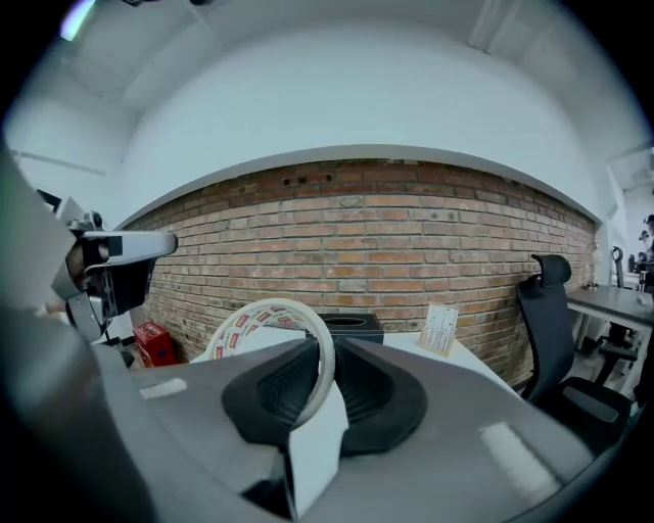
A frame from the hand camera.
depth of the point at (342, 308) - 65.0 centimeters.
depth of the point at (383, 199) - 60.7 centimeters.
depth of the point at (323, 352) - 10.1 centimeters.
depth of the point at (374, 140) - 46.7 centimeters.
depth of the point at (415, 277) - 60.1 centimeters.
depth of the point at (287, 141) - 51.3 centimeters.
